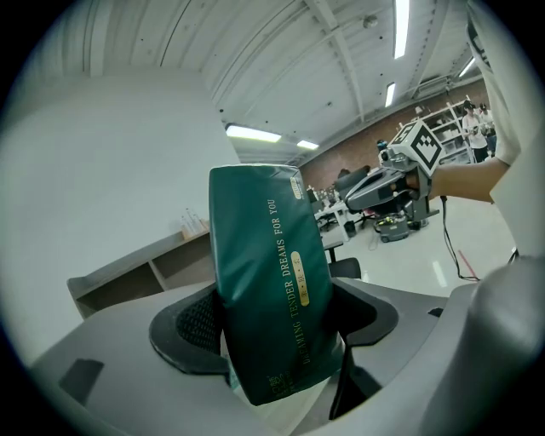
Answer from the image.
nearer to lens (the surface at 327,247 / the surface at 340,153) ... The surface at 327,247
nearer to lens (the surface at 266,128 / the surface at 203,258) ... The surface at 203,258
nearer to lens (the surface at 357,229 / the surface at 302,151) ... The surface at 357,229
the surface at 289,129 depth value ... 2.87 meters
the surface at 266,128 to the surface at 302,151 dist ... 2.35 meters
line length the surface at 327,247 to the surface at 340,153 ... 4.51 meters
